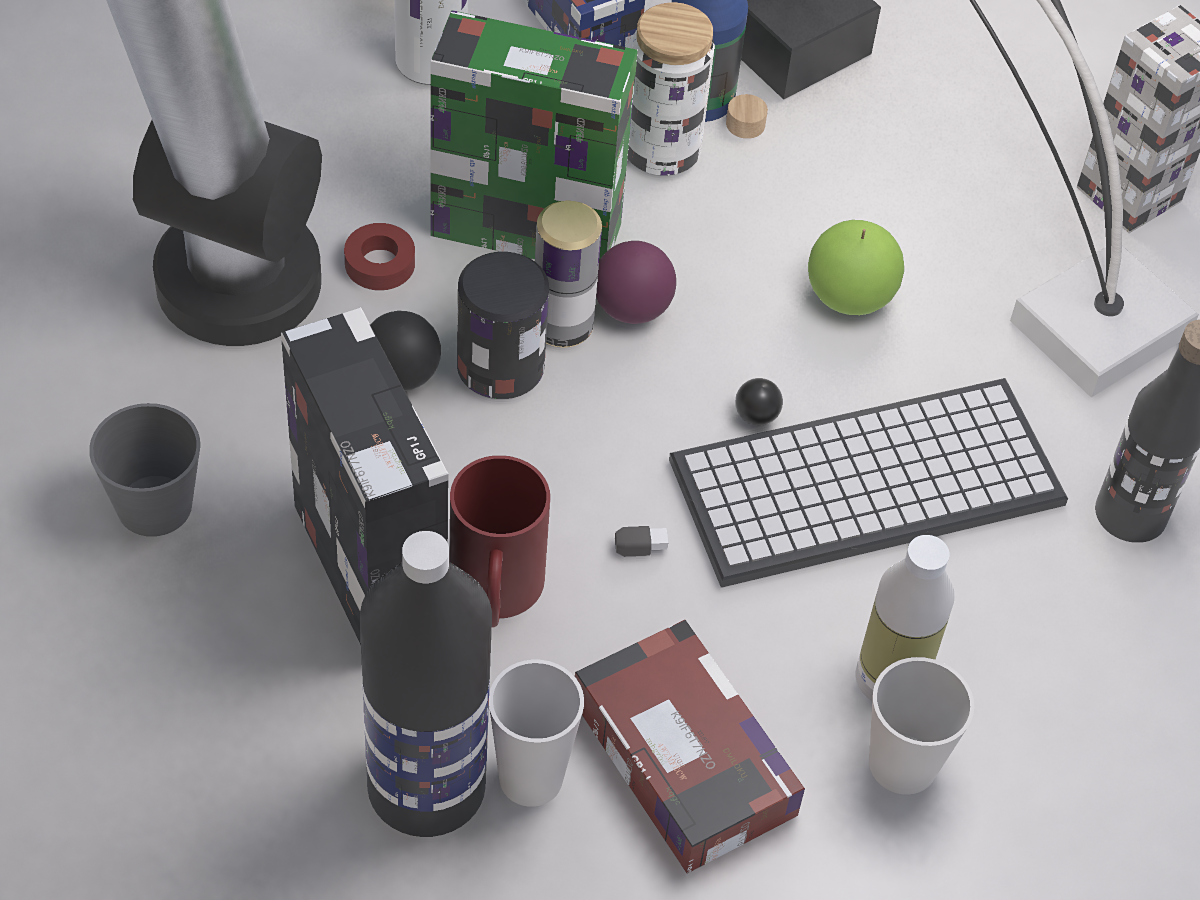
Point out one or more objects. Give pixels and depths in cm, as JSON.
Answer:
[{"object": "cup", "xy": [535, 714], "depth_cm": 175.6}]

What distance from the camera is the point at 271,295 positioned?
200.0 centimetres

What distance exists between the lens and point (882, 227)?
2.046m

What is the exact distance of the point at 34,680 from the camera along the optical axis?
1.808m

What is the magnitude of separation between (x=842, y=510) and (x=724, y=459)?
0.345 feet

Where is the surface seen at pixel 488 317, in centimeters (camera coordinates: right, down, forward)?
(-8.9, -10.6, 190.6)

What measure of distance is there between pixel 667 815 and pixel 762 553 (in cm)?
25.9

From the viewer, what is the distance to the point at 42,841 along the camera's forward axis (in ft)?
5.674

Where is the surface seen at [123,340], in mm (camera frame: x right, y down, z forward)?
(-401, -92, 2007)

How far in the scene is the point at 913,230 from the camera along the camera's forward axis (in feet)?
6.995

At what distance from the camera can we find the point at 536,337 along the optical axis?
194.3cm

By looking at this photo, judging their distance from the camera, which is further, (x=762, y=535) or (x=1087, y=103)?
(x=1087, y=103)

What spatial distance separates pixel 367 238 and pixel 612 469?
310 mm

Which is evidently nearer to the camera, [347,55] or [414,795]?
[414,795]

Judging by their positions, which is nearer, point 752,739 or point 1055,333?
point 752,739

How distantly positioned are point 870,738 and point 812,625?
13.0 cm

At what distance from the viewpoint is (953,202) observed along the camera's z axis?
2.155m

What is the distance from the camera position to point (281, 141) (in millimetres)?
1897
